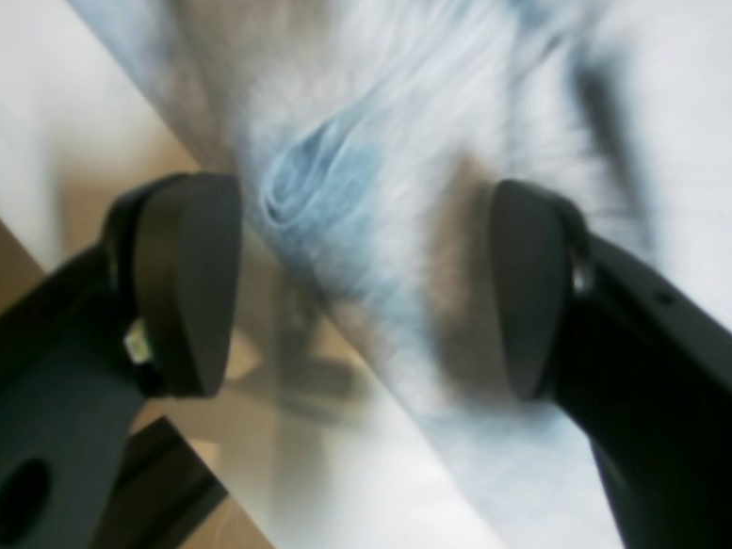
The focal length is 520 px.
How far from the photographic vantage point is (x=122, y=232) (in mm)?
80

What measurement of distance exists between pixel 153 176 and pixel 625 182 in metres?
0.132

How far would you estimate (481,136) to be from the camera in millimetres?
127

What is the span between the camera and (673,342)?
0.214 ft

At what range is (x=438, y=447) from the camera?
14.9 cm

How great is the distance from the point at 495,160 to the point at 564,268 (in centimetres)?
5.6

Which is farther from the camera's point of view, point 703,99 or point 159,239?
point 703,99

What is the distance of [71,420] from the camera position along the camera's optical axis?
0.072m

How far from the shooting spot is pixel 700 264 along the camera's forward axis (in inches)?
4.78

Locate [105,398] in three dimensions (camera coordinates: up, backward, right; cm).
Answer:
(-1.9, -7.9, -4.0)

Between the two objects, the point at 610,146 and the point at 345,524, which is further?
the point at 345,524

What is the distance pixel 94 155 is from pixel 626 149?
6.00 inches

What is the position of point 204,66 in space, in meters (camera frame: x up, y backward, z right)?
(0.059, -0.144, -0.046)

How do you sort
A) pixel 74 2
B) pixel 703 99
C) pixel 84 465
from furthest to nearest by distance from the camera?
pixel 74 2
pixel 703 99
pixel 84 465

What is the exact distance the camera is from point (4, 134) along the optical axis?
168 millimetres

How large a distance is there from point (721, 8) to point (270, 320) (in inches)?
5.31

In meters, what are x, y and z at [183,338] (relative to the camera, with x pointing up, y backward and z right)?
(-0.010, -0.082, -0.029)

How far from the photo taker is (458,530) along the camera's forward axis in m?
0.151

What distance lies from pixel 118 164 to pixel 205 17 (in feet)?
0.173

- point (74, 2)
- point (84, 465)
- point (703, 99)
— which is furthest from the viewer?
point (74, 2)

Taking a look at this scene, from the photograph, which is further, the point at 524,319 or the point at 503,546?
the point at 503,546

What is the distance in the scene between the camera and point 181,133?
0.496 ft

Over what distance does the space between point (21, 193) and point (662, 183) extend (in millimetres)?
192
